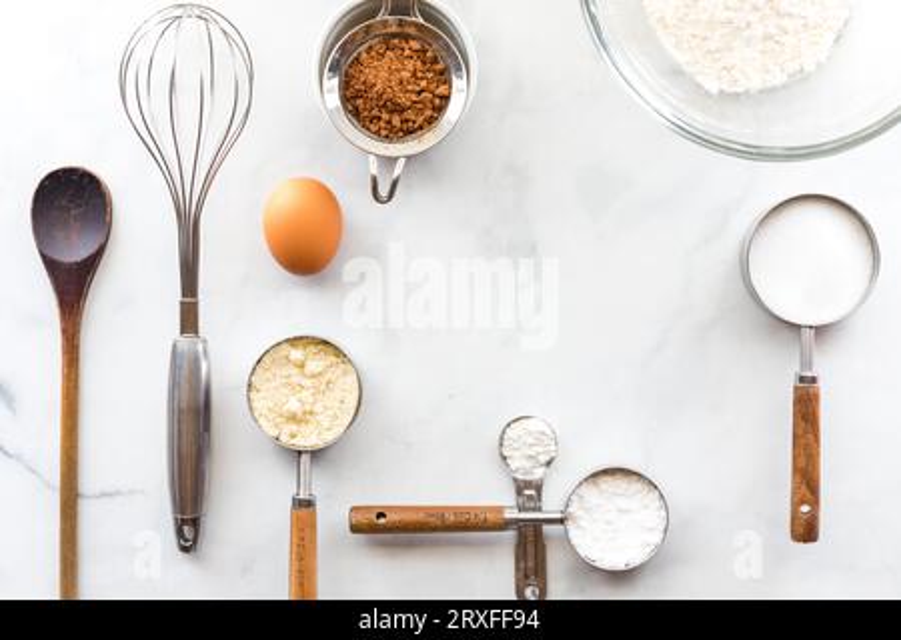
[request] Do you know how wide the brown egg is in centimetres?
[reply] Best guess: 4.5 centimetres.
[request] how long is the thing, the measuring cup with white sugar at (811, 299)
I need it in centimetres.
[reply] Somewhere around 20.6 centimetres.
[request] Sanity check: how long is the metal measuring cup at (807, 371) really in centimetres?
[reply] It's about 20.5 centimetres long.
